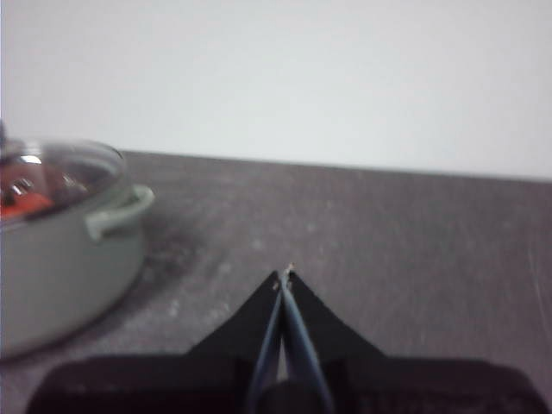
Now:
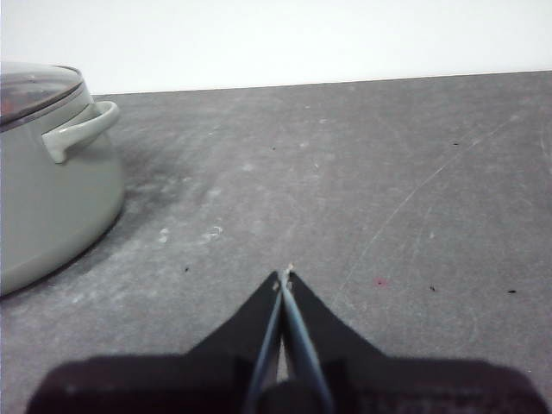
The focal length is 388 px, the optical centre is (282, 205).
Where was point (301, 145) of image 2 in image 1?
[308, 227]
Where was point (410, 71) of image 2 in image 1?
[414, 164]
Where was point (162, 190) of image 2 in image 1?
[176, 260]
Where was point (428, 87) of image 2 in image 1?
[429, 182]
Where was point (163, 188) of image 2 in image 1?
[177, 258]
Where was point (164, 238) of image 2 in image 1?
[174, 311]
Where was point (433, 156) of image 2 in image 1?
[429, 256]
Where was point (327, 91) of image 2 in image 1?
[336, 174]
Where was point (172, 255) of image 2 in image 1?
[181, 331]
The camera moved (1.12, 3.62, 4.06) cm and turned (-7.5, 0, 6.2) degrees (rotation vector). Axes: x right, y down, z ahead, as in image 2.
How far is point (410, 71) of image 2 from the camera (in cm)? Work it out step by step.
Match in image 1: (414, 164)
Lens distortion: small
Without the rotation = (414, 164) rotated by (7.5, 0, -6.2) degrees = (409, 97)
Disparity in y = 97 - 71 = 26 px
Pixels from centre = 97 - 205 = -108 px
Depth = (focal length × move down - pixels from centre × move ahead) / disparity = (388 × 3.62 - (-108) × 4.06) / 26 = (1404.56 - (-438.48)) / 26 = 1843.04 / 26 = 70.9 cm
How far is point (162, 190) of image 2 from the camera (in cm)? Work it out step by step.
Match in image 1: (176, 260)
Lens distortion: small
Without the rotation = (176, 260) rotated by (7.5, 0, -6.2) degrees = (181, 220)
Disparity in y = 220 - 190 = 30 px
Pixels from centre = 220 - 205 = 15 px
Depth = (focal length × move down - pixels from centre × move ahead) / disparity = (388 × 3.62 - 15 × 4.06) / 30 = (1404.56 - 60.9) / 30 = 1343.66 / 30 = 44.8 cm
